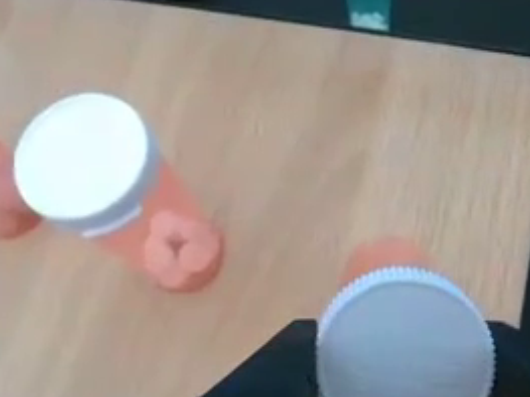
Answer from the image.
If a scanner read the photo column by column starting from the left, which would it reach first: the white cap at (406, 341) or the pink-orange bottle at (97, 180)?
The pink-orange bottle.
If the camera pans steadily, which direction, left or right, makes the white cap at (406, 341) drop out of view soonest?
Left.
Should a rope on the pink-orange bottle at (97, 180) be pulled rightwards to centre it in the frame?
Yes.
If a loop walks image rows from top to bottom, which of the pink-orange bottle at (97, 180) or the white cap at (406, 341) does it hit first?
The pink-orange bottle.
